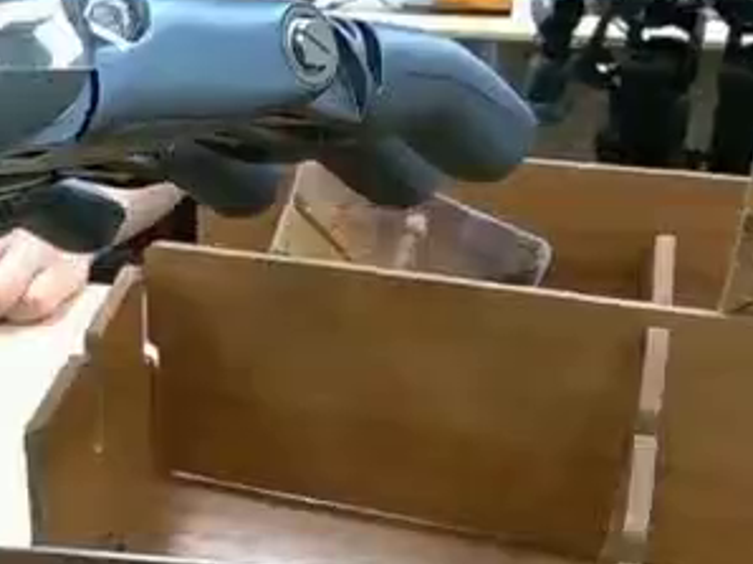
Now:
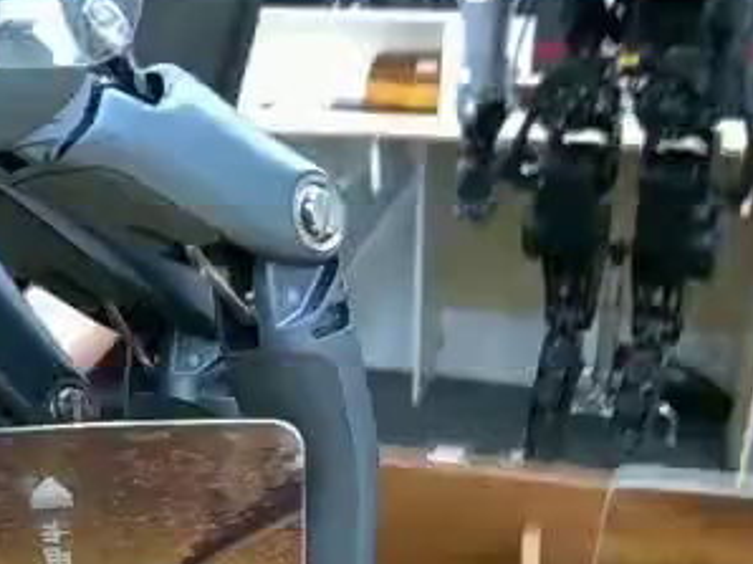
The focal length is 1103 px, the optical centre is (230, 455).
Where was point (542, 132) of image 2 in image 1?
[619, 29]
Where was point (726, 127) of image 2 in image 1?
out of view
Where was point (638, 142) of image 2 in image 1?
[720, 39]
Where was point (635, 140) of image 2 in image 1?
[717, 37]
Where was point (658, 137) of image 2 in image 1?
[742, 32]
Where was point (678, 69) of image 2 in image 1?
out of view
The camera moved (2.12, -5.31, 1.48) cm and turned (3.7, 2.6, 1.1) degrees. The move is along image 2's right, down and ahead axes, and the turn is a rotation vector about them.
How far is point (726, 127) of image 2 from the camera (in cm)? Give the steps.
Same point in image 1: out of view, so can't triangulate
Estimated depth ≈ 195.9 cm
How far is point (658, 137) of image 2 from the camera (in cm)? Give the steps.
Same point in image 1: (742, 32)
Lens distortion: small
Corrected for the turn = (742, 32) rotated by (-3.7, -2.6, -1.1) degrees = (665, 110)
Disparity in y = 110 - 137 = -27 px
Pixels from centre = 110 - 455 = -345 px
Depth = (focal length · move down - pixels from centre · move ahead) / disparity = (1103 · (-5.31) - (-345) · 1.48) / (-27) = (-5856.93 - (-510.6)) / (-27) = -5346.33 / (-27) = 198.0 cm
